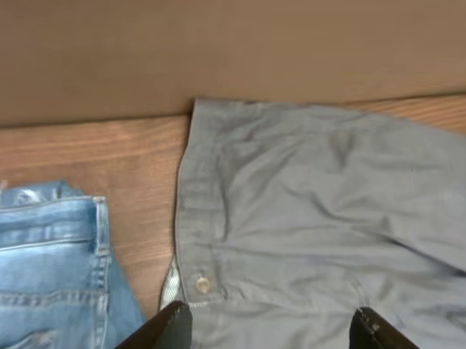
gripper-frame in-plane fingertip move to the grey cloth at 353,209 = 10.1 cm to the right and 14.3 cm down
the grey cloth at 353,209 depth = 45.0 cm
